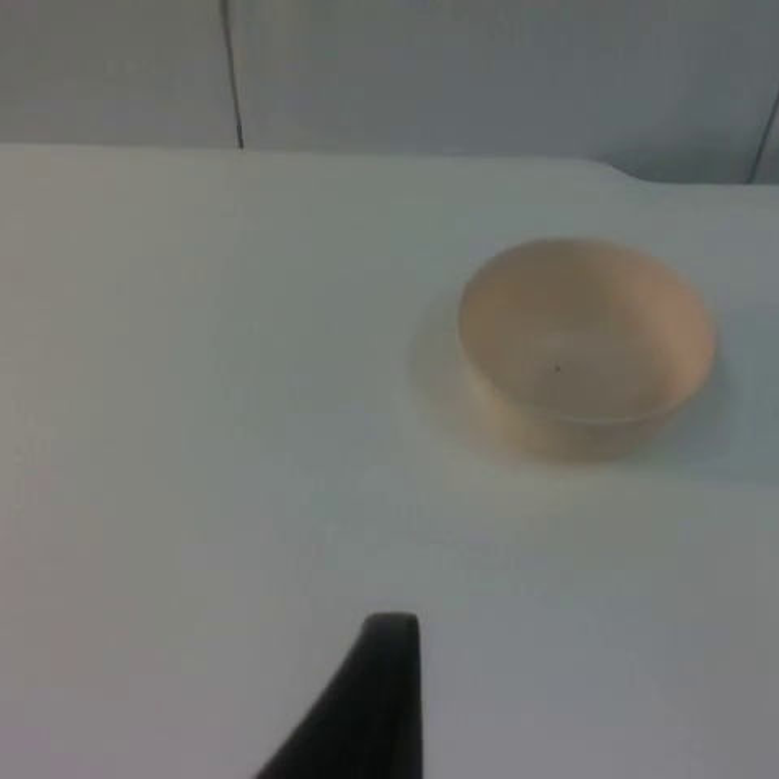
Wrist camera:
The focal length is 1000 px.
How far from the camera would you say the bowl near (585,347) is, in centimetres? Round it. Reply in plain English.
The bowl near (585,347) is at a depth of 63 cm.
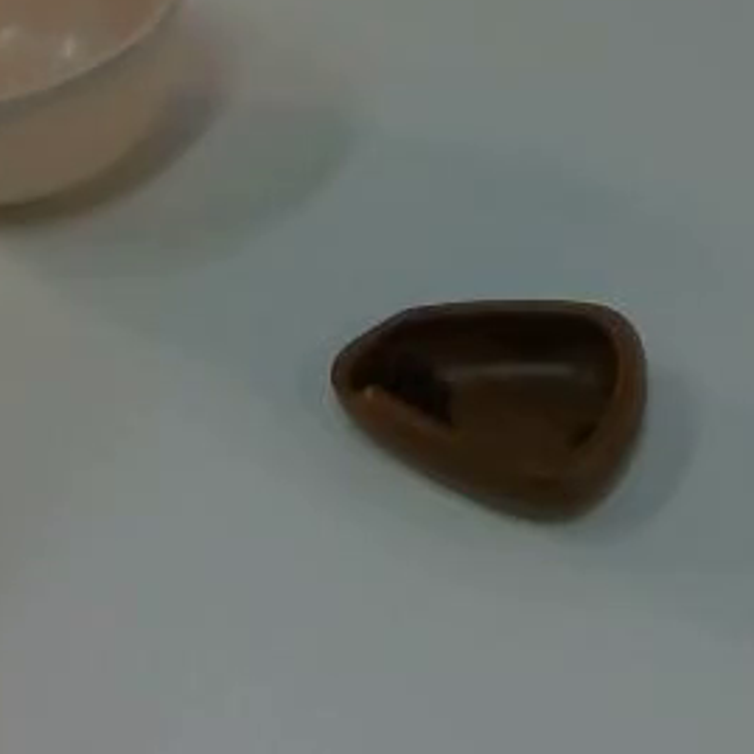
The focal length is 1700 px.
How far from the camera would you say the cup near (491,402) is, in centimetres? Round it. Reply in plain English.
The cup near (491,402) is at a depth of 52 cm.
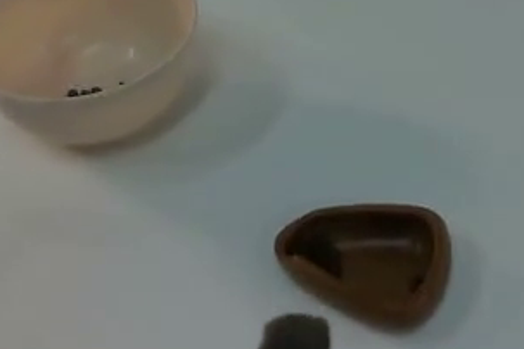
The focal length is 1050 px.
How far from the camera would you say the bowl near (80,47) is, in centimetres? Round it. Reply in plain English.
The bowl near (80,47) is at a depth of 72 cm.
